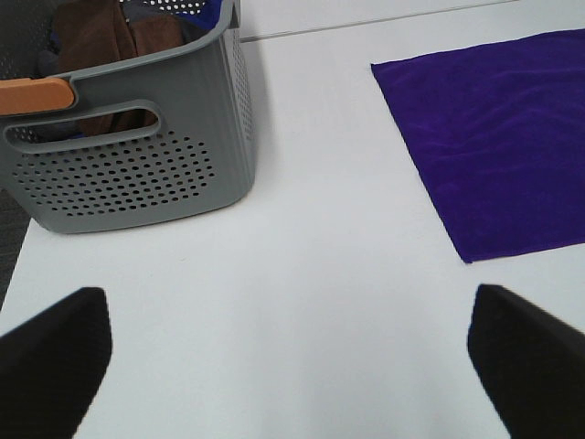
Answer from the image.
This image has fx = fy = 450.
> How far forward of the tool tip is the tan handle, along the tool axis?
22.4cm
> To point the jaws dead-on at the tan handle, how much should they move horizontally and vertically in the gripper's frame?
left by 18.2cm / up by 2.7cm
